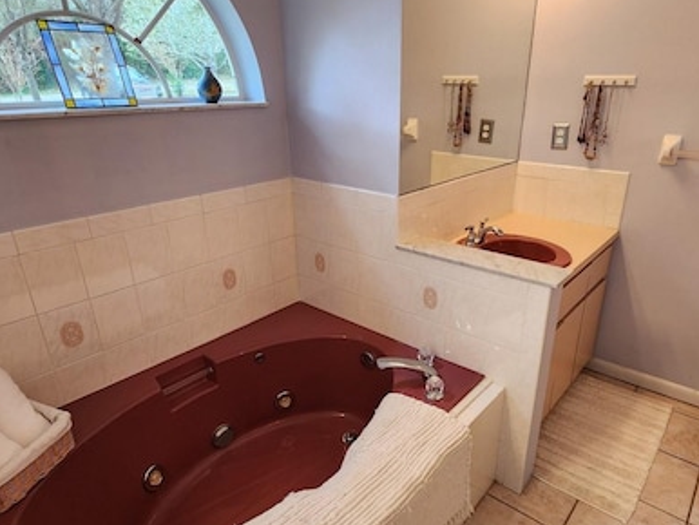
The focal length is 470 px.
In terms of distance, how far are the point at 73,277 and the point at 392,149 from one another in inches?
46.7

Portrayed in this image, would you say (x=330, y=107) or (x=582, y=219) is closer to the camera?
(x=330, y=107)

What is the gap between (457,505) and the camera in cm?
147

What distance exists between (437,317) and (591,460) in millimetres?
910

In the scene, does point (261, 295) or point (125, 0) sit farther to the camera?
point (261, 295)

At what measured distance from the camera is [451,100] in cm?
199

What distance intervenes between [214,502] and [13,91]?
1528 millimetres

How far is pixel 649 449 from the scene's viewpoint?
192cm

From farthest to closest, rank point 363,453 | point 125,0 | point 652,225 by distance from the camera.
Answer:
point 652,225
point 125,0
point 363,453

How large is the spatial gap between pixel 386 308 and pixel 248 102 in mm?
1017

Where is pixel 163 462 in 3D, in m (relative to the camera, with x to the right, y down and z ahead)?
(-0.68, 0.75, 1.75)

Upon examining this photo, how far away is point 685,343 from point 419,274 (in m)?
1.38

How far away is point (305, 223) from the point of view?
2189mm

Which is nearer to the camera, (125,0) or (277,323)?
(125,0)

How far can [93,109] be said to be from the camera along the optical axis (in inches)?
60.6

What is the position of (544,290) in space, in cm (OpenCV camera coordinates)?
(64, 9, 148)

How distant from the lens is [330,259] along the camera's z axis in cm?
213

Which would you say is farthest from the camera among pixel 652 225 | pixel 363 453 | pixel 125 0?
pixel 652 225

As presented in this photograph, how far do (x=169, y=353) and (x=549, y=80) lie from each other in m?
2.07

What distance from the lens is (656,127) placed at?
1937 mm

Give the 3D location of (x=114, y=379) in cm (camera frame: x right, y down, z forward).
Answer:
(-87, 44, 178)

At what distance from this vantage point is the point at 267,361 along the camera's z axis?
2019 millimetres

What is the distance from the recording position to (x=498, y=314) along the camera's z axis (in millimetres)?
1623
